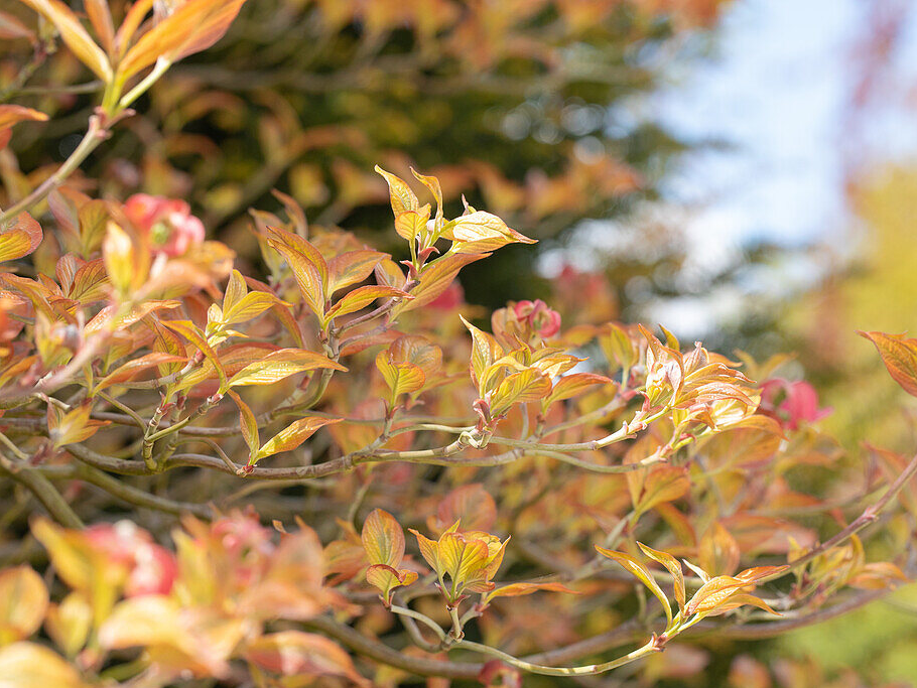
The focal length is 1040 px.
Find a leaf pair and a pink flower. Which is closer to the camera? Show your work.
Leaf pair: at (705, 595), depth ~ 48.6 cm
Pink flower: at (135, 557), depth ~ 33.4 cm
Comparison: 33.4 < 48.6
Closer to the camera: pink flower
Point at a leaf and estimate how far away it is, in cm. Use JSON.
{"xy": [21, 682], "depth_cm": 31.6}
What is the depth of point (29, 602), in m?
0.36
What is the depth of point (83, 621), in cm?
34.2
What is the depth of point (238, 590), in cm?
34.8
